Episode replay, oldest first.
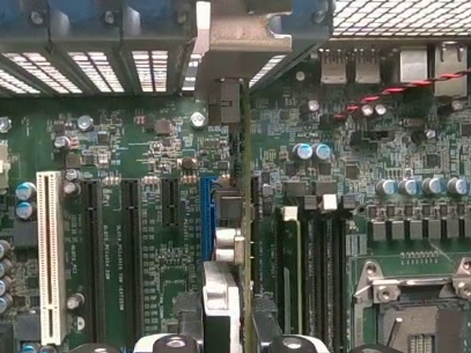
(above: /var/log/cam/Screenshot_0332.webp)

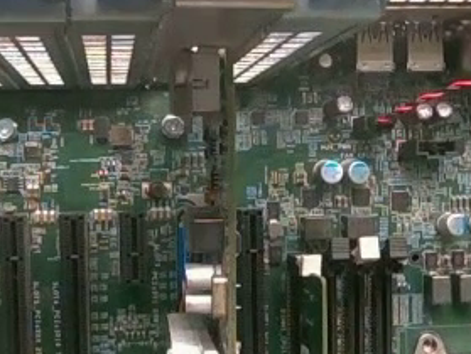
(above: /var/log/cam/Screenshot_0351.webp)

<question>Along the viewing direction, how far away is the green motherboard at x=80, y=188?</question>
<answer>23.0 cm</answer>
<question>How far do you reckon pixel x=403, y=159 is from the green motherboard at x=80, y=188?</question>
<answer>11.7 cm</answer>
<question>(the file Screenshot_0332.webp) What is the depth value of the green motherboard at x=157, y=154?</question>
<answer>23.7 cm</answer>
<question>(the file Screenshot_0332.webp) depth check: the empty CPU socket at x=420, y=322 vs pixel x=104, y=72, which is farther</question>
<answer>the empty CPU socket at x=420, y=322</answer>
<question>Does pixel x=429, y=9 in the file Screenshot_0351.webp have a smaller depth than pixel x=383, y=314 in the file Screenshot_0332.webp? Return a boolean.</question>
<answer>true</answer>
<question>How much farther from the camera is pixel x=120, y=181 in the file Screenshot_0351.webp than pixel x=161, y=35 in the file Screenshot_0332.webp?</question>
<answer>10.3 cm</answer>
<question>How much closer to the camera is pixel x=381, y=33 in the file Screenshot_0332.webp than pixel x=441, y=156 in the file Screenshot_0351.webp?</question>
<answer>4.3 cm</answer>
